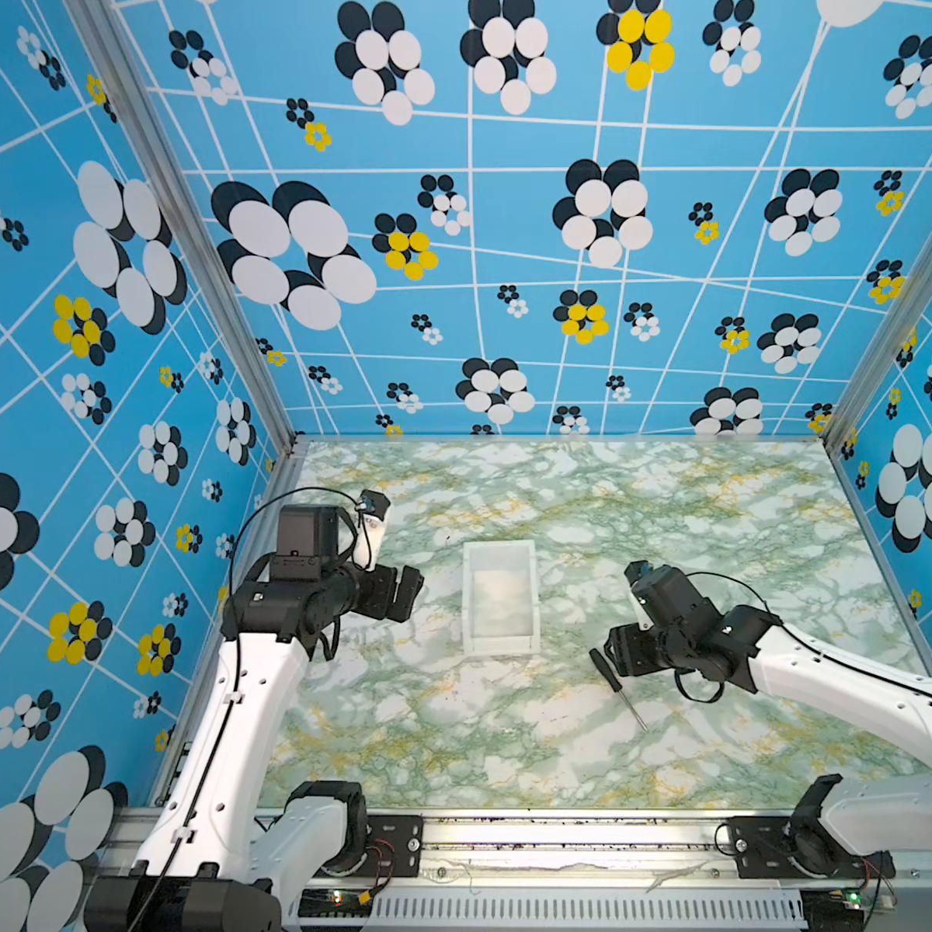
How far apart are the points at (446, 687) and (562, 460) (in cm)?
52.0
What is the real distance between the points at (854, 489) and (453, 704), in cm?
91.8
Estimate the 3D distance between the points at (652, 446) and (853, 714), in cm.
76.4
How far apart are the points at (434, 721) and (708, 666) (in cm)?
44.4
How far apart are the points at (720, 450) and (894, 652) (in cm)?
48.5
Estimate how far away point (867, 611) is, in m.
0.968
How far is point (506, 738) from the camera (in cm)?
84.2
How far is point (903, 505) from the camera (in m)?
1.043
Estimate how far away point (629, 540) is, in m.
1.062
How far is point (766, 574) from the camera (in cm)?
101.6
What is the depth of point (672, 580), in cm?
66.2
